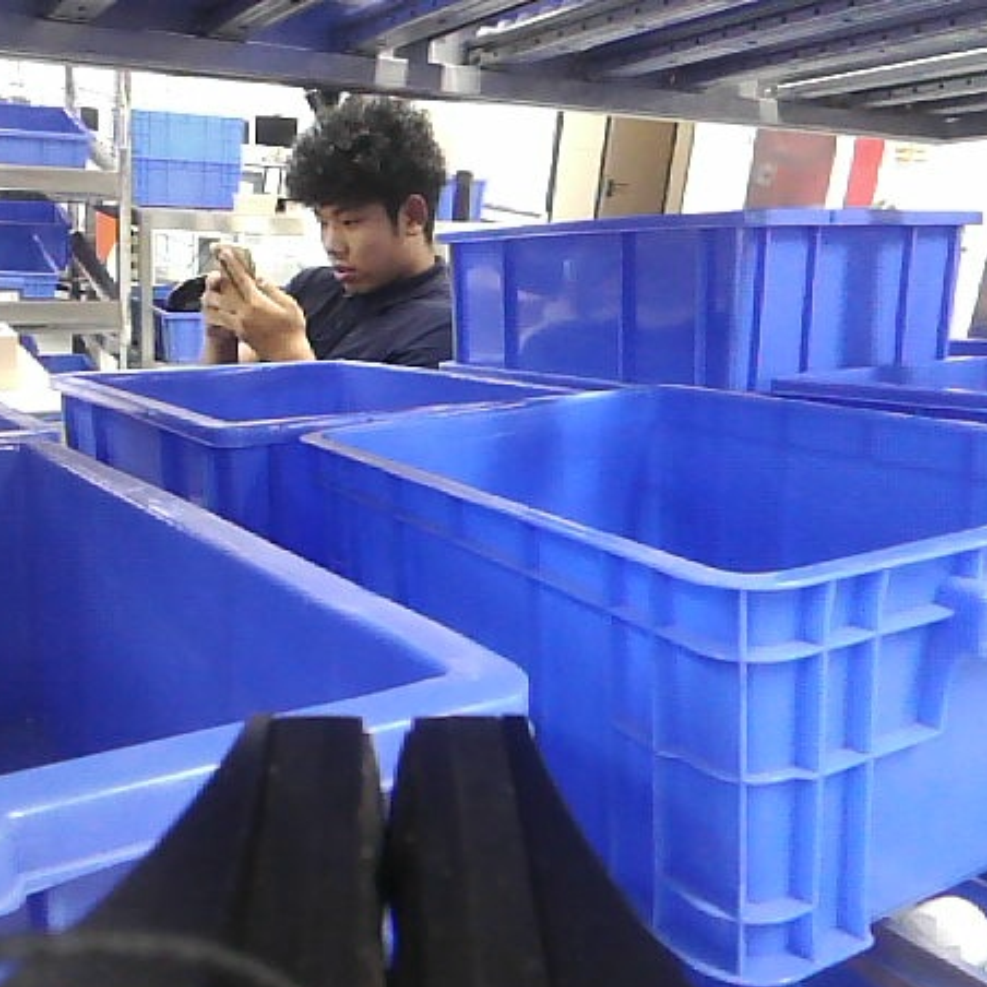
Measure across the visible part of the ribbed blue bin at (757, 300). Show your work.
Actual size ≈ 46.9 cm
Edge pixels: (457, 316), (950, 290)
Size in the image = sqrt((950 - 457)^2 + (316 - 290)^2) = 494 px
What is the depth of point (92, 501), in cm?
52.3
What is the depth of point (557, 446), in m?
0.814
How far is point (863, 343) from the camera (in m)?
0.973
